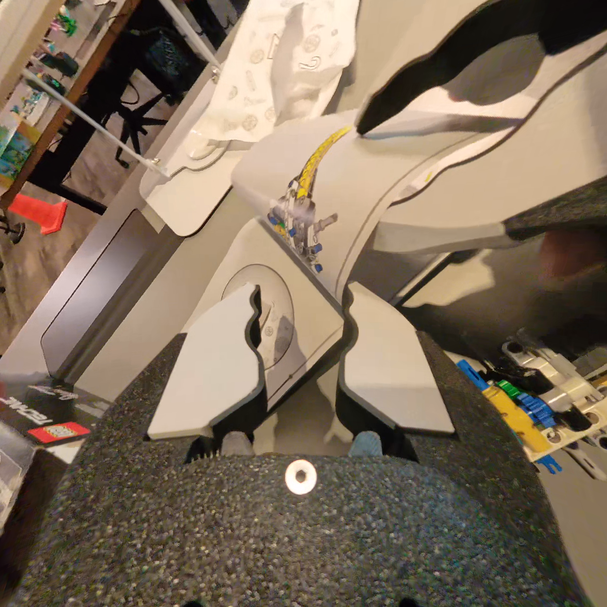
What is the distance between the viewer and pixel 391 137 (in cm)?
11.3

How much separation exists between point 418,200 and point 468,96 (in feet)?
0.23

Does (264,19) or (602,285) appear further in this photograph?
(264,19)

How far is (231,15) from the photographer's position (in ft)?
6.56

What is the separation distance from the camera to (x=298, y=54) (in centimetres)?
26.1

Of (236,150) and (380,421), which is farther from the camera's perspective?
(236,150)

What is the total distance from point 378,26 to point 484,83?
0.23 metres

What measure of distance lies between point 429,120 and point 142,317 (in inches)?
12.91

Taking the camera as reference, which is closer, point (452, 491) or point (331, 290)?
point (452, 491)

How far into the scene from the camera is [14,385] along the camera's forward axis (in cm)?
28.7

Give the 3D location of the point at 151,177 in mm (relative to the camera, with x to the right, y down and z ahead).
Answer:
(-212, -176, 356)

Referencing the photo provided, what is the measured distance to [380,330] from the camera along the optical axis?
0.304ft

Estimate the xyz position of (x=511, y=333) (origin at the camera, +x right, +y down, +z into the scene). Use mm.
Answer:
(128, 18, 156)

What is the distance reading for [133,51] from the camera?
3.527ft

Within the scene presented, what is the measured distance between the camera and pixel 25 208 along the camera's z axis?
7.382ft

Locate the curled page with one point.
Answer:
[354,184]

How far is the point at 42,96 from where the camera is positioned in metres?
1.08

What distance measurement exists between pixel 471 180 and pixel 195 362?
0.326ft
